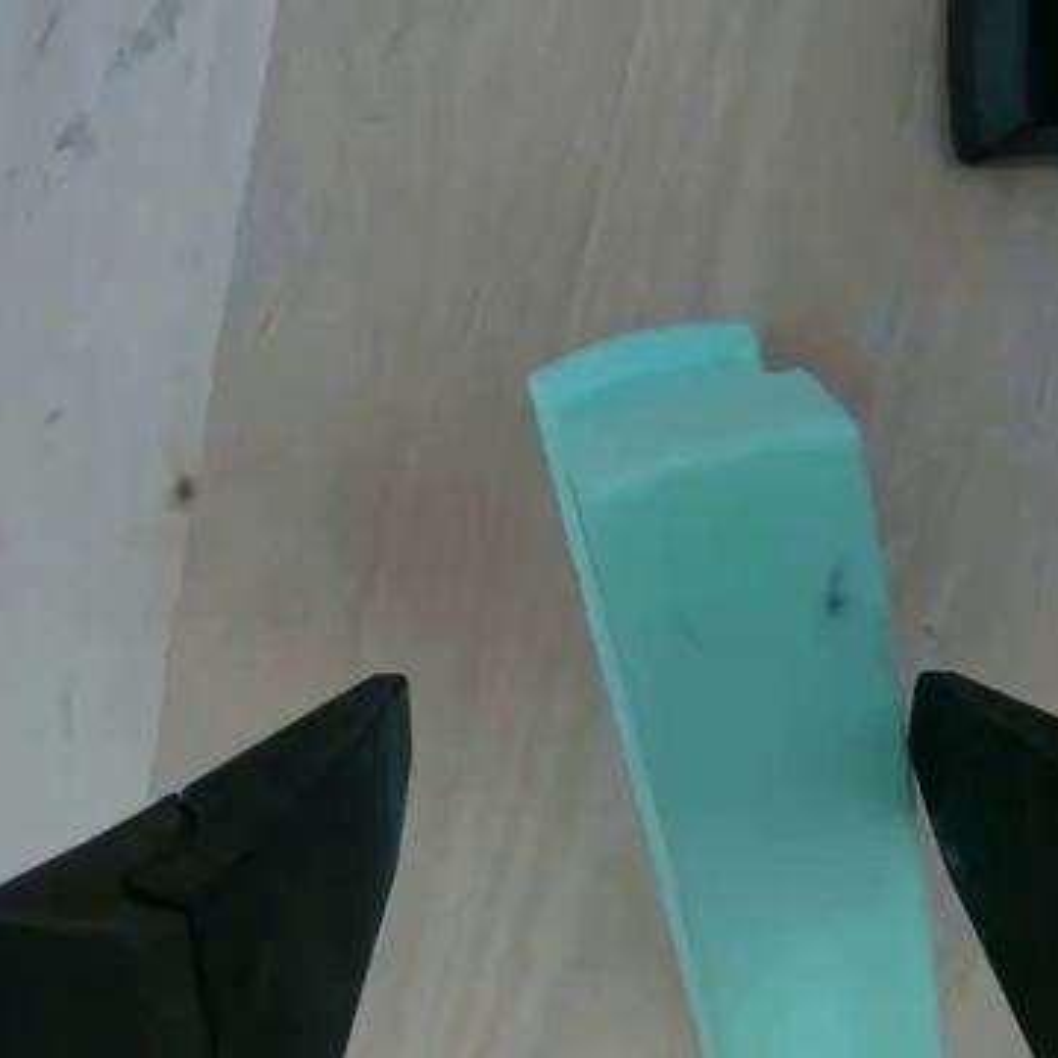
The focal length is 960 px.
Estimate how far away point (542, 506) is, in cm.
14.2
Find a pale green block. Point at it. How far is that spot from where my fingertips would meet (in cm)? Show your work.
Where the fingertips would meet: at (657, 705), depth ~ 11.0 cm
Pale green block: at (709, 471), depth ~ 8.9 cm
Ahead = object depth - fingertip depth = 8.9 - 11.0 = -2.1 cm
Right of the fingertips ~ 0.3 cm
Down from the fingertips ~ -2.5 cm
Straight-line distance = sqrt(ahead**2 + right**2 + down**2) = sqrt((-2.1)**2 + 0.3**2 + (-2.5)**2) = 3.3 cm
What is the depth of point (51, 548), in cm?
14.0
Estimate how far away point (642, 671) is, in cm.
9.5
